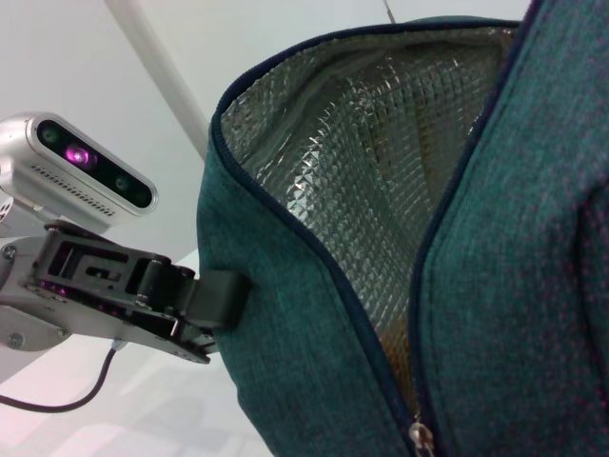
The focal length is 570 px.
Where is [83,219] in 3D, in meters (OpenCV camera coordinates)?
(-0.119, -0.005, 0.303)

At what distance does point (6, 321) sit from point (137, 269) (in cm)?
9.6

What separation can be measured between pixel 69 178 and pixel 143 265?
0.442ft

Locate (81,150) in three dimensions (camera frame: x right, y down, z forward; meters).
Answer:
(-0.110, -0.038, 0.279)

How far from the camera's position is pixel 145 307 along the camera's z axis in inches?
6.34

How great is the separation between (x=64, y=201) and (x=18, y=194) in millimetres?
20

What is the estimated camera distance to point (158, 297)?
0.160m

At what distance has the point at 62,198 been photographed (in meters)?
0.286

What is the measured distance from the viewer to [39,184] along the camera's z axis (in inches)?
10.84

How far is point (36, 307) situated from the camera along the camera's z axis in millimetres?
213

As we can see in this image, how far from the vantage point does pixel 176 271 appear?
0.544ft

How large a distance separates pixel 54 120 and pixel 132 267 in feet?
0.462

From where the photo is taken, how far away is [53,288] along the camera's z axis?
0.174 meters

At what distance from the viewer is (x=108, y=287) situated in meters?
0.164

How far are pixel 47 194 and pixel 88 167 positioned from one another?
24 mm

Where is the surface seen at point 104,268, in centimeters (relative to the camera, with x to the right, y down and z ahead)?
(-6.0, 1.1, 16.7)

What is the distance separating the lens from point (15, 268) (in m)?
0.212
